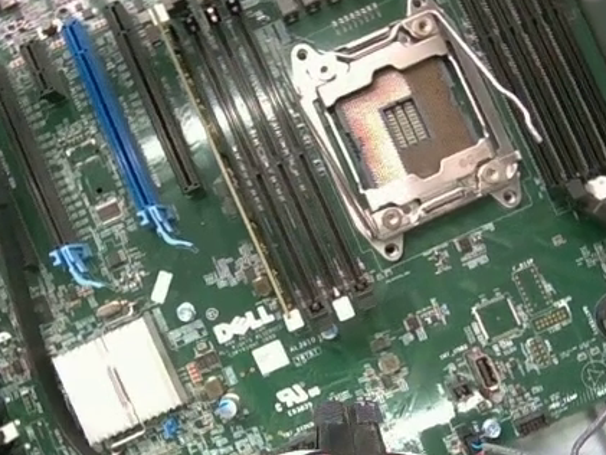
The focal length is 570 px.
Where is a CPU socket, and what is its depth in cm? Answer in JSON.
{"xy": [402, 110], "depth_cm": 24.7}
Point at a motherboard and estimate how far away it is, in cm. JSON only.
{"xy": [236, 167], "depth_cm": 24.7}
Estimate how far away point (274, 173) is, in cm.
24.7
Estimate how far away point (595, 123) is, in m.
0.242
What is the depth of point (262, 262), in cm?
24.8
